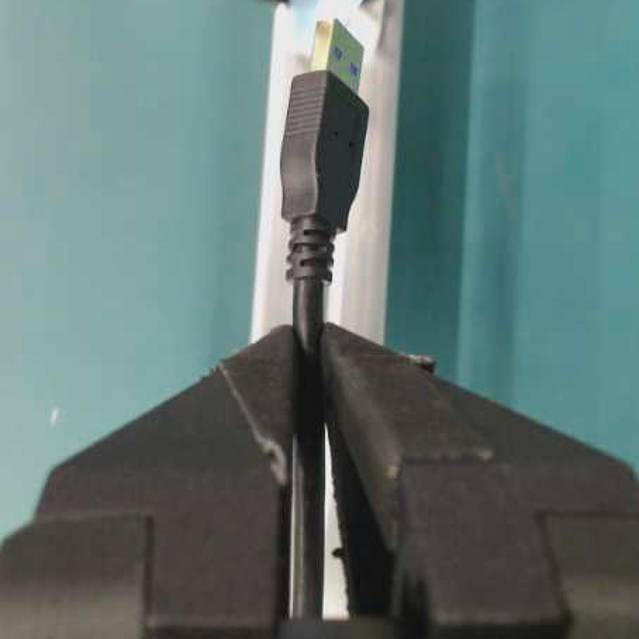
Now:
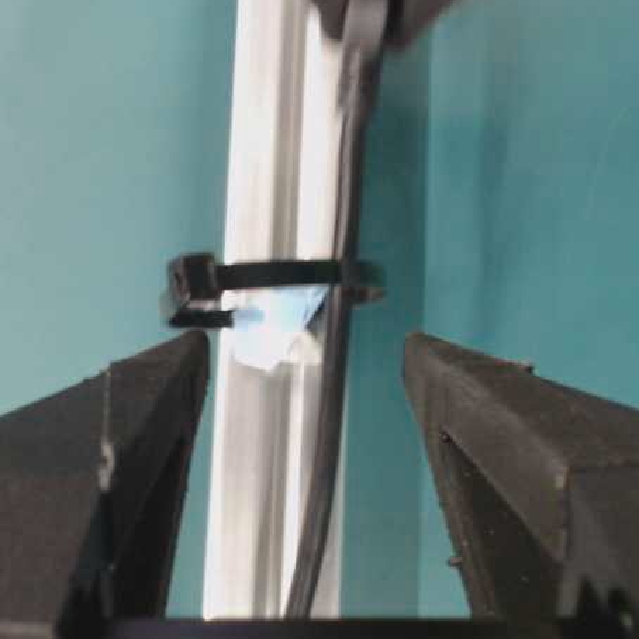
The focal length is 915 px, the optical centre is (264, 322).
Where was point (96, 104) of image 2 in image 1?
out of view
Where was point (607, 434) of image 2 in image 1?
on the gripper
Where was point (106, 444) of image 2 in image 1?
on the gripper
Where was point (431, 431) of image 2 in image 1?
on the gripper
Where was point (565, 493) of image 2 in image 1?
on the gripper
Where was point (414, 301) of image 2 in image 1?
[461, 30]
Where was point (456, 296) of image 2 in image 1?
[503, 25]
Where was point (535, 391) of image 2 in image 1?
on the gripper
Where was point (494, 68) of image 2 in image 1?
out of view
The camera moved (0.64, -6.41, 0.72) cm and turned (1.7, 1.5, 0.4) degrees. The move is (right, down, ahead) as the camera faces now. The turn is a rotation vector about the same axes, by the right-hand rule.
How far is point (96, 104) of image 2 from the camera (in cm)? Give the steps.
Same point in image 1: out of view, so can't triangulate
Depth by eye ≈ 24.3 cm
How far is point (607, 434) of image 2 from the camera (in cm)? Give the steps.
Same point in image 1: it moves with the camera, so can't triangulate
Depth by eye ≈ 10.0 cm
